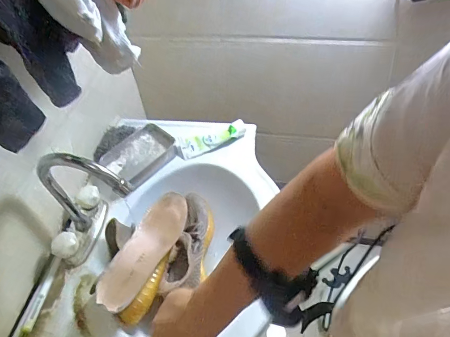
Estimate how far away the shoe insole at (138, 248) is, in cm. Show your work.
Edges: (182, 195), (103, 305)
Actual size ≈ 23.1 cm
Size in pixels = √((182 - 103)² + (305 - 195)²) = 135 px
Focal length ≈ 350 px
Distance = focal length × actual size / size in pixels = 350 × 23.1 / 135 = 59.9 cm
